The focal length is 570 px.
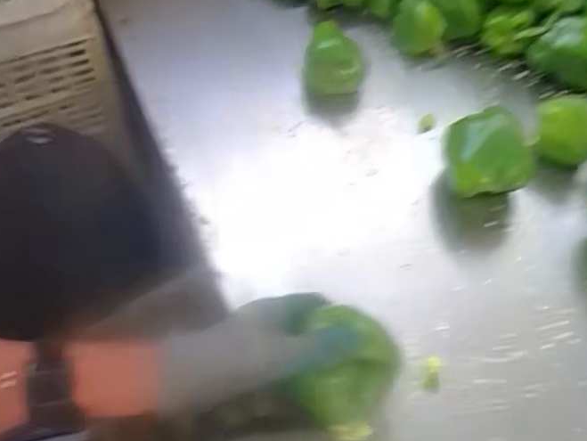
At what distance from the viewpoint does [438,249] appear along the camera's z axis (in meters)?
0.653

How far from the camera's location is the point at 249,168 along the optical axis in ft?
2.369

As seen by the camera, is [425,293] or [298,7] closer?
[425,293]

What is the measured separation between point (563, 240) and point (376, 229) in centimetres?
21.8

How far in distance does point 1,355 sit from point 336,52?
53.9 cm

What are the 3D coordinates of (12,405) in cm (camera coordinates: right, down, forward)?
(-19.9, 13.1, 40.0)

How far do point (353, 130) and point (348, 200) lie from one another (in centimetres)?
10.9

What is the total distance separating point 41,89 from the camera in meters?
0.776

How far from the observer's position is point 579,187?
2.351ft

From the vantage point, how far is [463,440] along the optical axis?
52.4cm

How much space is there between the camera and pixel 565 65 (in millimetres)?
804

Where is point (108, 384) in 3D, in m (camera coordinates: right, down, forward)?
(-0.138, 0.122, 0.420)

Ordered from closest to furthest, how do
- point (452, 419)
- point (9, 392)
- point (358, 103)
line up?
1. point (9, 392)
2. point (452, 419)
3. point (358, 103)

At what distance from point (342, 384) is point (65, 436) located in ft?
0.690

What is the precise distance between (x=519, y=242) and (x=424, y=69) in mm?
301

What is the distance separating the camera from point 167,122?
769 mm

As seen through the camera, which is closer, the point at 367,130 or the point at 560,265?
the point at 560,265

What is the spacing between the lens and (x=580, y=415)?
53.8cm

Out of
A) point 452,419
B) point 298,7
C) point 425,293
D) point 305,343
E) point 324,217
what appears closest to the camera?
point 305,343

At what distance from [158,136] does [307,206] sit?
22.3 centimetres

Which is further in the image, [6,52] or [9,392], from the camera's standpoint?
[6,52]

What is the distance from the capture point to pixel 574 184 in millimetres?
724

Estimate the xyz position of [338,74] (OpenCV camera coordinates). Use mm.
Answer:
(62, -198, 769)
